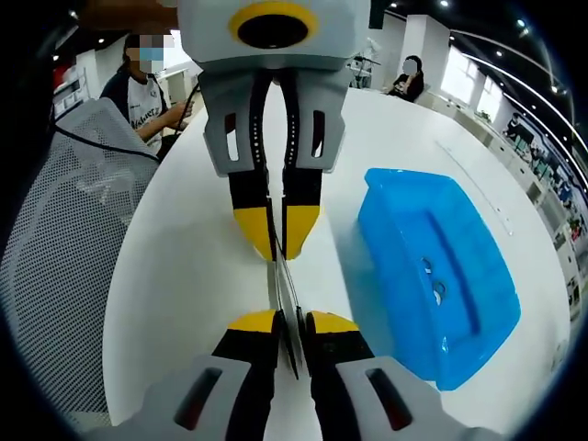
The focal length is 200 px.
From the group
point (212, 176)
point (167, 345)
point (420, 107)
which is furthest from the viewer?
point (420, 107)

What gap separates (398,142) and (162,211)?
391 millimetres

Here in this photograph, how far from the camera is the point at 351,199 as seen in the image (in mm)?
198

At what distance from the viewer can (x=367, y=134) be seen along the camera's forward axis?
31.3 centimetres

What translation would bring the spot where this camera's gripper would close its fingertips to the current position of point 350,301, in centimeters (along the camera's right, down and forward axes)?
(3.6, -0.5, 0.6)

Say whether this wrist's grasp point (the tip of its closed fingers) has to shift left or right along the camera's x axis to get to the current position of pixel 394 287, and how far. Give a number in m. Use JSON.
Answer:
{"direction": "right", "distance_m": 0.064}

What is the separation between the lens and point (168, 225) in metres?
0.162

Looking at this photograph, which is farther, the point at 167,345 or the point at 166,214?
the point at 166,214

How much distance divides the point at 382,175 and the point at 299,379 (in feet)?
0.533

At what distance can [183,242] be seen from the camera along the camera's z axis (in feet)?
0.500

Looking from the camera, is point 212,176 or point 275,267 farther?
point 212,176

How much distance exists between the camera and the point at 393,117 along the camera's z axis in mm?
423

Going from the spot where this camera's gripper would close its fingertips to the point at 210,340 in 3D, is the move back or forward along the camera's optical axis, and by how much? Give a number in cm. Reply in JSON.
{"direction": "back", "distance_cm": 2.0}

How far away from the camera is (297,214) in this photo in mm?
118

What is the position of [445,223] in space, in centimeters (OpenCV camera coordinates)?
(16.6, -0.1, 17.1)

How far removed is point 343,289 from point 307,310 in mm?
32

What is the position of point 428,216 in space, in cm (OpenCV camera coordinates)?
(15.3, -1.0, 18.7)

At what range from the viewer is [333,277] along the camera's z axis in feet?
0.470

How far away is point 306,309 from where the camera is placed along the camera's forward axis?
12.7cm

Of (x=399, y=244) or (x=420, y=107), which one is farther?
(x=420, y=107)

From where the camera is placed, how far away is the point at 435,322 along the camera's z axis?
7.3cm

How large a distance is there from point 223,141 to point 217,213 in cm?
9.5

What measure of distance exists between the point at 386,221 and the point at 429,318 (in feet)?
0.235

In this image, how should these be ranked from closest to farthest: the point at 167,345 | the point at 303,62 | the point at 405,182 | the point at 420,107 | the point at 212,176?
1. the point at 303,62
2. the point at 167,345
3. the point at 405,182
4. the point at 212,176
5. the point at 420,107

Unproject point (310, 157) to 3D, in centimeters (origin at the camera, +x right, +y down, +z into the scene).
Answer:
(0.8, -3.8, 10.4)

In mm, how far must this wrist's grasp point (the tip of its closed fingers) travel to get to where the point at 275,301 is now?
21
